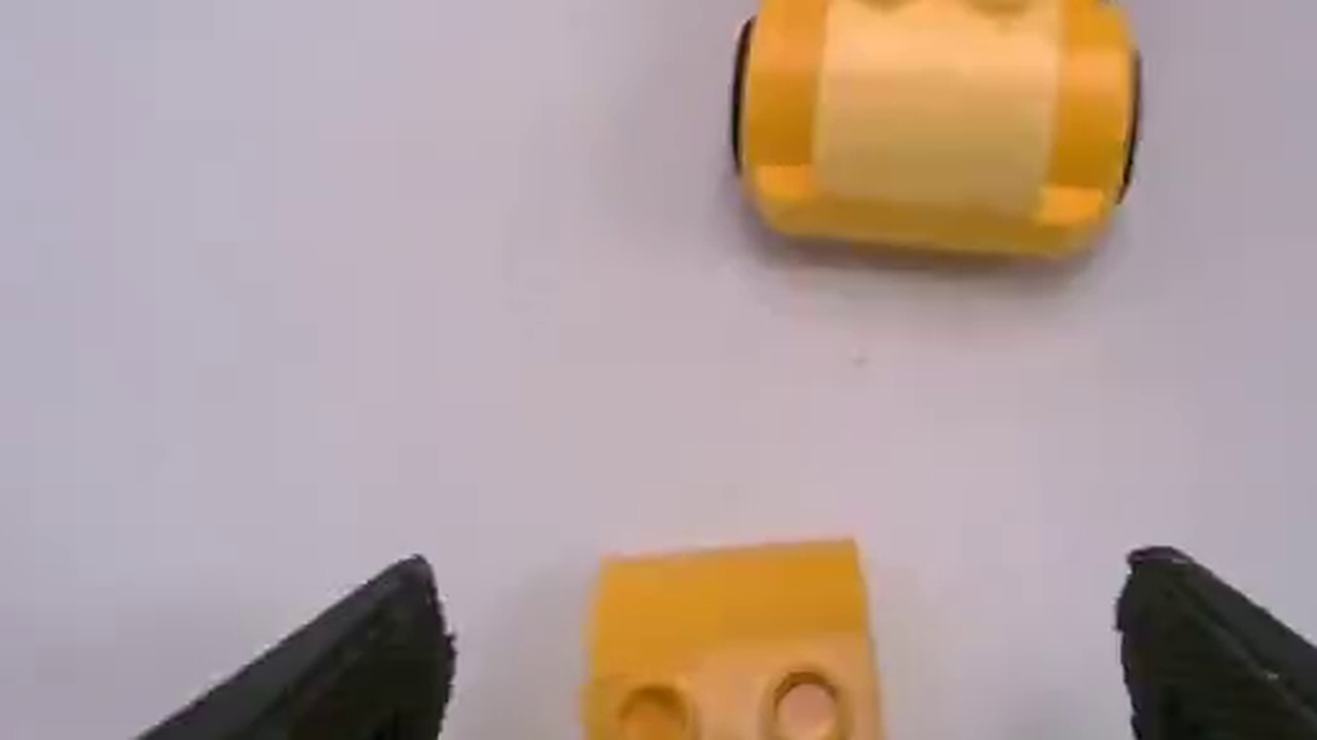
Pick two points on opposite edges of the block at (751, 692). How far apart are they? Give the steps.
True span ≈ 3.2 cm
Edge pixels: (582, 692), (880, 692)
Span in the image = 880 - 582 = 298 px
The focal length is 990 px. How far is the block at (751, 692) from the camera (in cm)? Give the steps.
Depth = focal length * true span / span in the image = 990 * 3.2 / 298 = 10.6 cm
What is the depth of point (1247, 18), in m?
0.191
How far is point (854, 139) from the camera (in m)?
0.140
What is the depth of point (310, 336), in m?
0.158
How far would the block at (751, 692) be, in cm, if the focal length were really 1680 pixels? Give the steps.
Depth = focal length * true span / span in the image = 1680 * 3.2 / 298 = 18.0 cm
